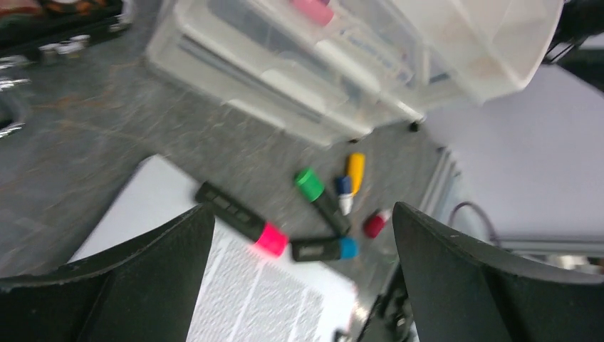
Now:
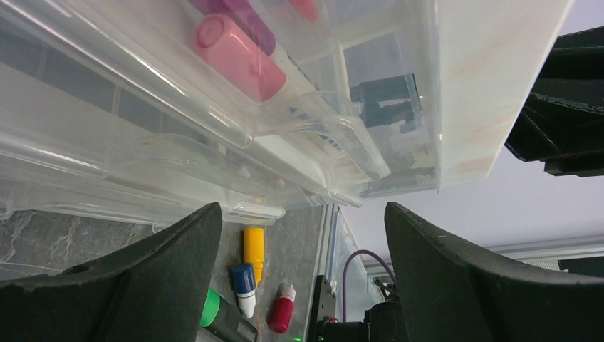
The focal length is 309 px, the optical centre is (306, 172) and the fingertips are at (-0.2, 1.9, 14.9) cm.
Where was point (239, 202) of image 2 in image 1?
[331, 111]
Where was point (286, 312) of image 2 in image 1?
[378, 225]
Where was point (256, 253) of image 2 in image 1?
[355, 170]
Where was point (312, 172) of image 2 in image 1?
[366, 81]
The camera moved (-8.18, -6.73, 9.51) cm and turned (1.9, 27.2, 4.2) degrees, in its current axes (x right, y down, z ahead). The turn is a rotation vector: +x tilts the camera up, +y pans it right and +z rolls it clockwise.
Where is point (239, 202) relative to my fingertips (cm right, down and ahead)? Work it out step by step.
Same point in image 1: (331, 111)
Lens distortion: small
With the camera's turn undone = (331, 111) rotated by (-1.9, -27.2, -4.2) degrees = (173, 121)
Disparity in y = 121 - 202 = -81 px
Pixels from centre = 121 - 172 = -51 px
Depth = (focal length · move down - pixels from centre · move ahead) / disparity = (309 · (-6.73) - (-51) · 9.51) / (-81) = (-2079.57 - (-485.01)) / (-81) = -1594.56 / (-81) = 19.7 cm
Right of the camera = (x - centre x) · depth / focal length = (239 - 306) · 19.7 / 309 = -4.3 cm
Down from the camera = (y - centre y) · depth / focal length = (202 - 172) · 19.7 / 309 = 1.9 cm
From the fingertips = (right, down, depth) - fingertips = (-4.3, 1.9, 19.7) - (-0.2, 1.9, 14.9) = (-4.1, 0.0, 4.8) cm
Between the fingers? no
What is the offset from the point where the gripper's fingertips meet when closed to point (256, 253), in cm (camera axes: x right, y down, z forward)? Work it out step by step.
Same point in image 1: (355, 170)
Lens distortion: small
With the camera's turn undone = (355, 170) rotated by (-1.9, -27.2, -4.2) degrees = (205, 182)
Disparity in y = 182 - 253 = -71 px
Pixels from centre = 182 - 172 = 10 px
Depth = (focal length · move down - pixels from centre · move ahead) / disparity = (309 · (-6.73) - 10 · 9.51) / (-71) = (-2079.57 - 95.1) / (-71) = -2174.67 / (-71) = 30.6 cm
Right of the camera = (x - centre x) · depth / focal length = (256 - 306) · 30.6 / 309 = -5.0 cm
Down from the camera = (y - centre y) · depth / focal length = (253 - 172) · 30.6 / 309 = 8.0 cm
From the fingertips = (right, down, depth) - fingertips = (-5.0, 8.0, 30.6) - (-0.2, 1.9, 14.9) = (-4.8, 6.1, 15.7) cm
Between the fingers? no
